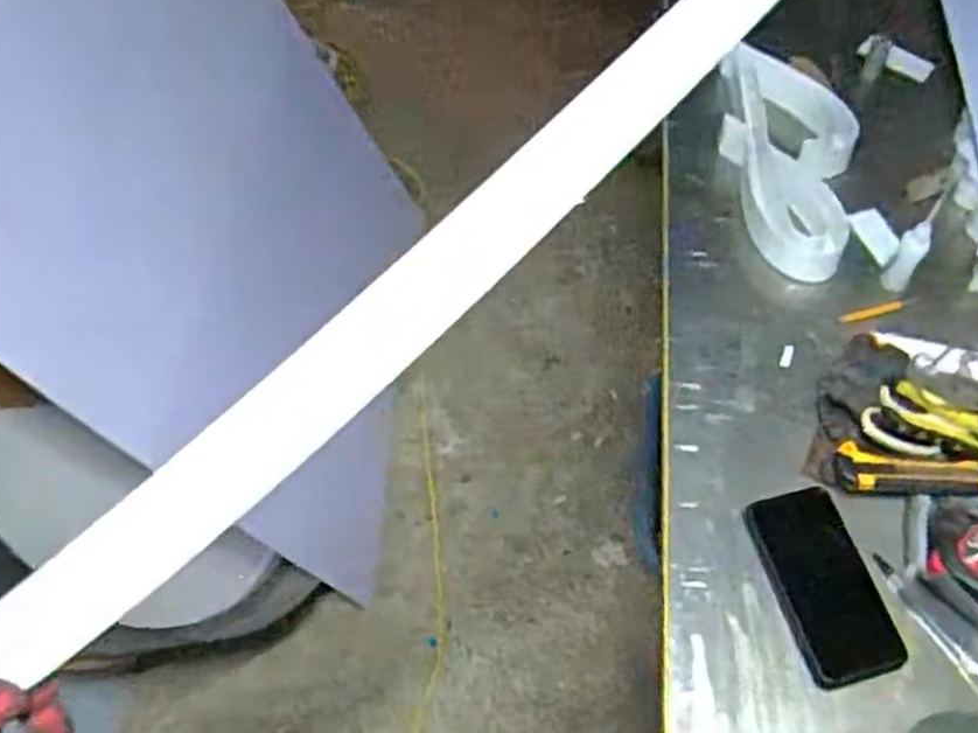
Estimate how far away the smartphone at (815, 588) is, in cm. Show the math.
Edge pixels: (782, 493), (867, 680)
Real size parallel to the image plane ≈ 17.2 cm
Size in the image = sqrt((867 - 782)^2 + (680 - 493)^2) = 205 px
Focal length ≈ 890 px
Depth = focal length * real size / size in the image = 890 * 17.2 / 205 = 74.7 cm
